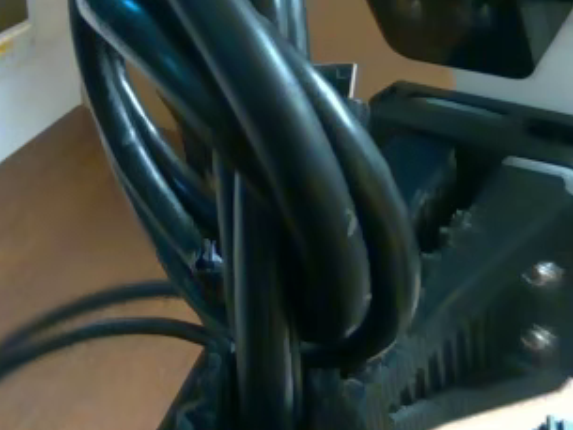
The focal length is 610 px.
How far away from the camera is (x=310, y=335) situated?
8.2 centimetres

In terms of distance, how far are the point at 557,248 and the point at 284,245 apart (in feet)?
0.300

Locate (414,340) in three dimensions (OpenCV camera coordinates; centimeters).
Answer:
(2.7, 2.7, 13.4)

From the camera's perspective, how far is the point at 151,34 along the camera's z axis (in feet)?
0.248

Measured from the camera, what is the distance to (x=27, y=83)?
862mm

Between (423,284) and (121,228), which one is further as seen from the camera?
(121,228)

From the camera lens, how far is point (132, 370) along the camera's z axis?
62.1 cm

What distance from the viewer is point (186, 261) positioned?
9.9cm

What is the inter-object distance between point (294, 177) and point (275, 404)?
3.0 centimetres

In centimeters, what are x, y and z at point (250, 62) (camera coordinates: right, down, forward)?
(-0.4, -1.7, 6.8)

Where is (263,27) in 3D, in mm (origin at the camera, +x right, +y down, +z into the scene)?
(-3, -22, 70)

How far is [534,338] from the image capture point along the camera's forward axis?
0.157 meters

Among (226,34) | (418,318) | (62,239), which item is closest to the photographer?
(226,34)

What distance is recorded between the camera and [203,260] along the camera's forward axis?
98 millimetres

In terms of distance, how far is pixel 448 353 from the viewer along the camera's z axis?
15.1 centimetres

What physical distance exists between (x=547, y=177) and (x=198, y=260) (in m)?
0.090

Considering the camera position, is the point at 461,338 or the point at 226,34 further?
the point at 461,338

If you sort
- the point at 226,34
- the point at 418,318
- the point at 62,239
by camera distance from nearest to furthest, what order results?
the point at 226,34 → the point at 418,318 → the point at 62,239

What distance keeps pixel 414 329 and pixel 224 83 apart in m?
0.083

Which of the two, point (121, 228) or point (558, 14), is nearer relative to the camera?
point (558, 14)

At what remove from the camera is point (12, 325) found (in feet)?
2.109

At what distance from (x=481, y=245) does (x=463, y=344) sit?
0.028 meters

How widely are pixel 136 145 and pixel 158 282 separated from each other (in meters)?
0.626
